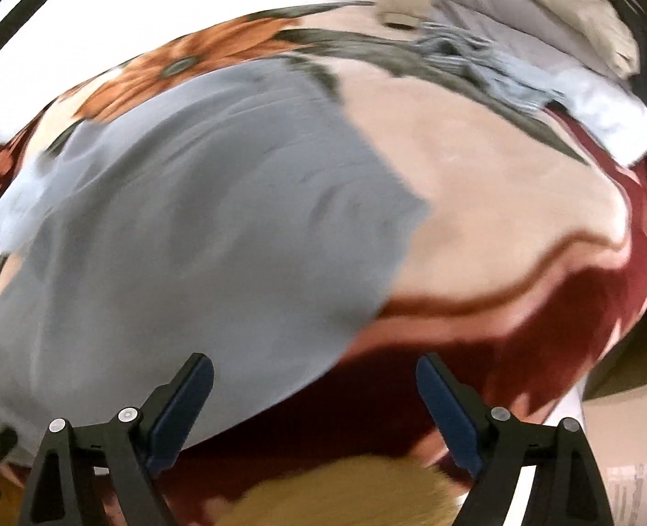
> nearer the camera? pixel <349, 433> or pixel <145, 65>
Closer: pixel <349, 433>
> the depth at pixel <408, 411> (m)? Roughly is fine.
Depth: 0.14 m.
> I'd like the distance from the camera to pixel <301, 90>. Measure in m. Roughly is fine.
Looks like 0.21 m.
> Please tell me the depth of pixel <479, 112> as seen from the camera. Measure in m. Roughly is fine.
0.22 m from the camera.
